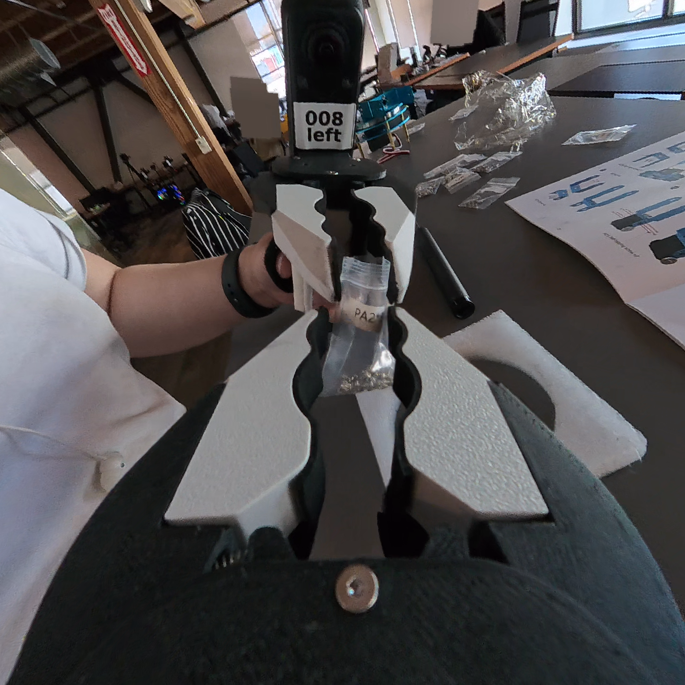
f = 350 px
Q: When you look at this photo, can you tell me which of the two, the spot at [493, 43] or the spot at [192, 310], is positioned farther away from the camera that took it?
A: The spot at [493, 43].
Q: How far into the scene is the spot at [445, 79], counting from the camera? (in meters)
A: 2.91m.
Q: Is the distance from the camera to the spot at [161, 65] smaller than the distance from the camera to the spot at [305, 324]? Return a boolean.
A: False
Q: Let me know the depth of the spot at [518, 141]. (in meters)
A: 0.48m.
